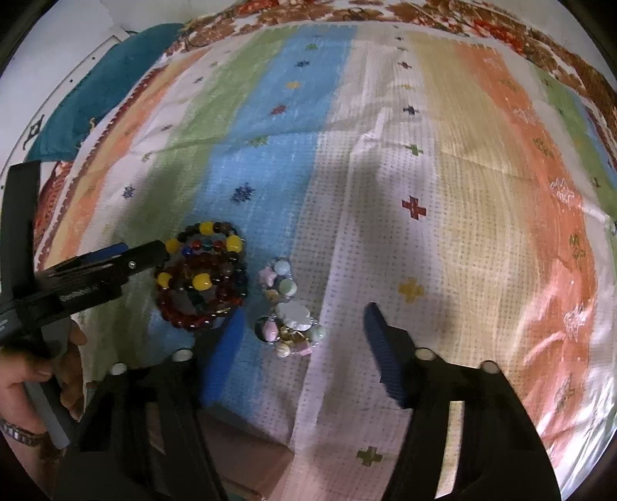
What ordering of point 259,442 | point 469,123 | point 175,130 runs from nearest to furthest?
point 259,442, point 469,123, point 175,130

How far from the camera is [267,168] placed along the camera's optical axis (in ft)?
0.650

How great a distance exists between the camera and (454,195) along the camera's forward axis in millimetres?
152

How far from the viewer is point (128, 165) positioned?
0.856 feet

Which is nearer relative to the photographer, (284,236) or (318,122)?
(284,236)

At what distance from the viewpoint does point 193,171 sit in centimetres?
22.3

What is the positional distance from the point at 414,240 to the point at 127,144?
0.444m

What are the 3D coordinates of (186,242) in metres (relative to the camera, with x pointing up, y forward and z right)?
(0.008, 0.185, -0.104)

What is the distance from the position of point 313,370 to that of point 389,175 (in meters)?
0.148

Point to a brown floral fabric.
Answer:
[443, 15]

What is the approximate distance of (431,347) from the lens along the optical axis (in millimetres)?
124

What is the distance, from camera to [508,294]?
0.124 m

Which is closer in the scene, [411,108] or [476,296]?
[476,296]

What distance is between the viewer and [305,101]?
8.82 inches

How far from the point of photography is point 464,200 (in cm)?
15.0

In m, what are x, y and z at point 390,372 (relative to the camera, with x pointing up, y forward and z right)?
(-0.043, 0.074, 0.030)

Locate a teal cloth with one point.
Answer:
(103, 89)

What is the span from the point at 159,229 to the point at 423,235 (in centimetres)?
23.6

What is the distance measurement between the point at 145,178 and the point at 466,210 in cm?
34.6
